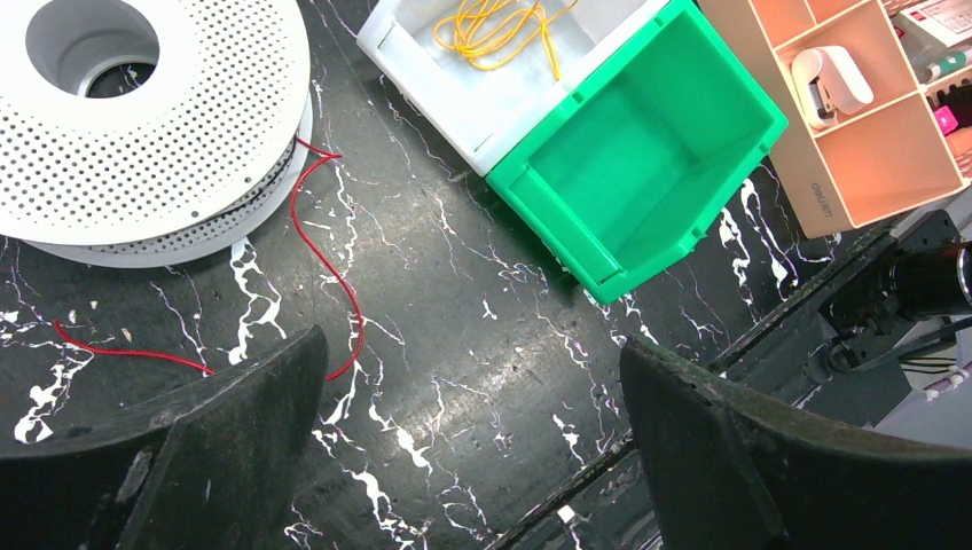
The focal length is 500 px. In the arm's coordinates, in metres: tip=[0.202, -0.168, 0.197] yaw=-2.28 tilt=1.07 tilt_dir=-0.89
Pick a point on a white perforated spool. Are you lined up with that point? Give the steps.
White perforated spool: pixel (130, 165)
Going straight down, the gripper lands at: (386, 350)
Gap right in the image: about -0.133 m
Gap up in the image: about 0.085 m
Image right, in the arm's axes = (cos(yaw), sin(yaw)) = (cos(-2.28), sin(-2.28)) = (-0.651, -0.759)
Image up, in the arm's axes = (-sin(yaw), cos(yaw)) = (0.759, -0.651)
Move = gap right * image right + gap up * image up = -0.133 * (-0.651, -0.759) + 0.085 * (0.759, -0.651) = (0.151, 0.046) m
Target = tip + move = (0.202, -0.168) + (0.151, 0.046) = (0.353, -0.122) m
Length of the move = sqrt(0.151^2 + 0.046^2) = 0.158 m
Lined up (within 0.02 m)? 0.158 >= 0.02, so no
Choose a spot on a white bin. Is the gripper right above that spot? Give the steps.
White bin: pixel (477, 114)
Going straight down, the gripper lands at: (386, 350)
Gap right in the image: about 0.047 m
Gap up in the image: about 0.150 m
Image right, in the arm's axes = (cos(yaw), sin(yaw)) = (cos(-2.28), sin(-2.28)) = (-0.651, -0.759)
Image up, in the arm's axes = (-sin(yaw), cos(yaw)) = (0.759, -0.651)
Move = gap right * image right + gap up * image up = 0.047 * (-0.651, -0.759) + 0.150 * (0.759, -0.651) = (0.083, -0.133) m
Target = tip + move = (0.202, -0.168) + (0.083, -0.133) = (0.285, -0.301) m
Length of the move = sqrt(0.083^2 + (-0.133)^2) = 0.157 m
Lined up (within 0.02 m)? 0.157 >= 0.02, so no
